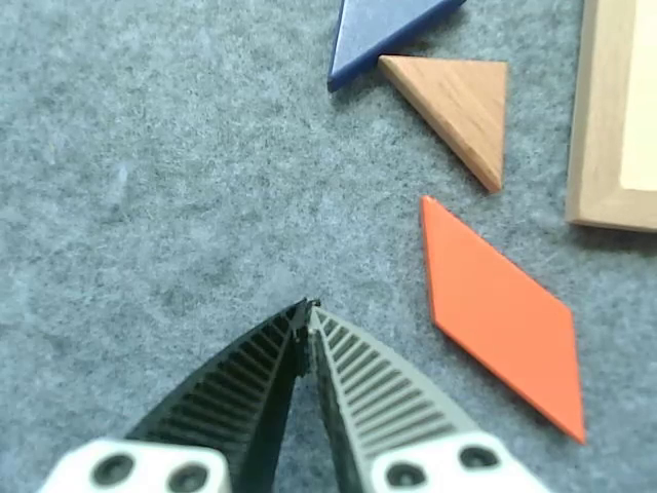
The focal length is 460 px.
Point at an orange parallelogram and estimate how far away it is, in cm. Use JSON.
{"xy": [502, 316], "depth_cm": 12.0}
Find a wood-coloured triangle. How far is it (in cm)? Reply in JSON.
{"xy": [458, 103], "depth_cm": 12.4}
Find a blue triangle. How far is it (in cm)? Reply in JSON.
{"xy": [381, 26], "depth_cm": 12.5}
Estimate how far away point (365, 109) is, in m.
0.134
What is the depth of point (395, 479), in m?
0.071
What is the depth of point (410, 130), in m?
0.133
